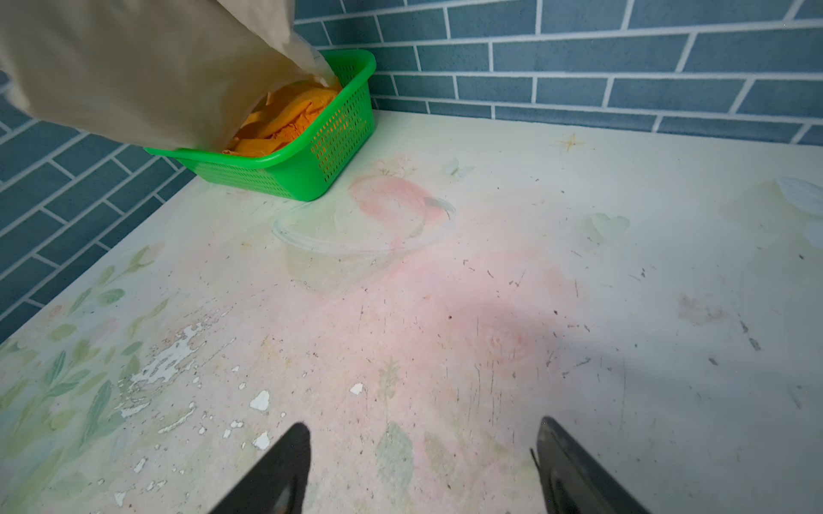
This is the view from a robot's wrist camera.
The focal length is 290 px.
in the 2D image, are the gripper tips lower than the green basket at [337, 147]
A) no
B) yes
B
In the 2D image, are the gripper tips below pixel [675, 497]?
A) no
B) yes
A
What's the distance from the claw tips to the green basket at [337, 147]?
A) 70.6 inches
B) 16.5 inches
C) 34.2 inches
B
